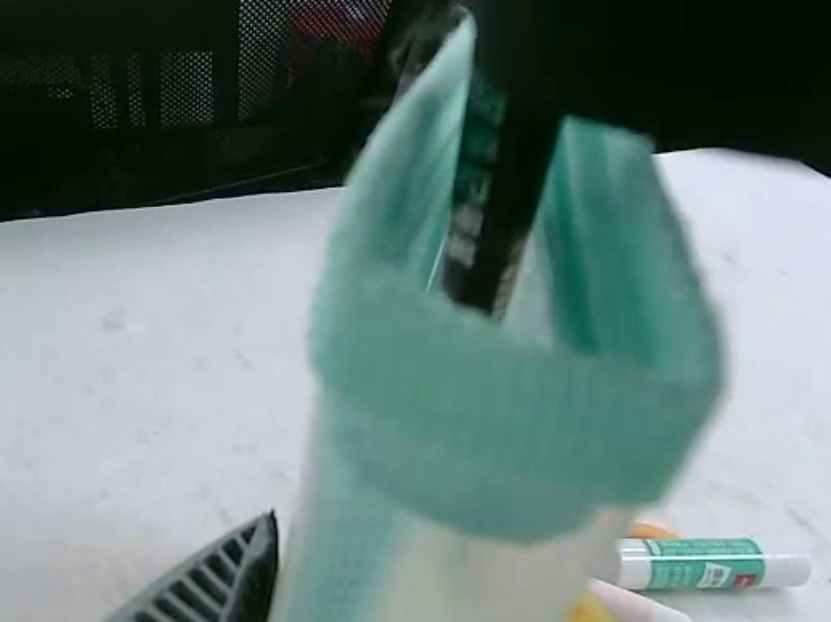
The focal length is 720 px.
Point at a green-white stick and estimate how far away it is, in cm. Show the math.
Position in the image: (709, 565)
Edges: (713, 539), (713, 590)
Span in pixels = 590 − 539 = 51 px
Real span ≈ 2.0 cm
Depth = focal length × real span / span in pixels = 720 × 2.0 / 51 = 28.2 cm
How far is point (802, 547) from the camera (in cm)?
32.1
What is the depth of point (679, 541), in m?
0.301
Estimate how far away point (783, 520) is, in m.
0.332
